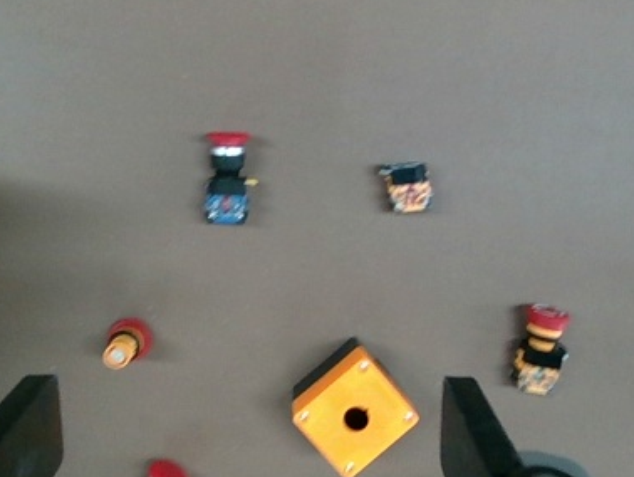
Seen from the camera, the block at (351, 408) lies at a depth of 53.1 cm.
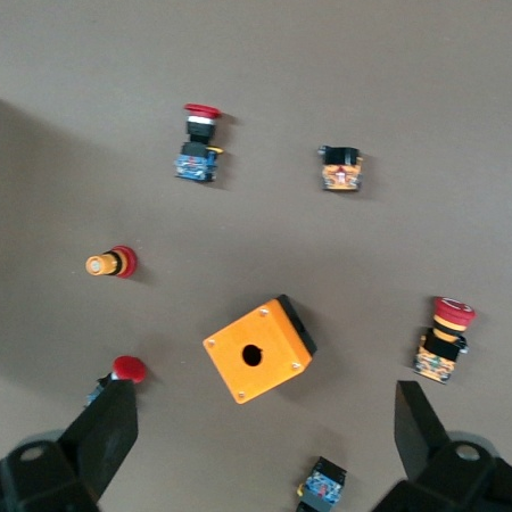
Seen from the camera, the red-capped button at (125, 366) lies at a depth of 50.5 cm.
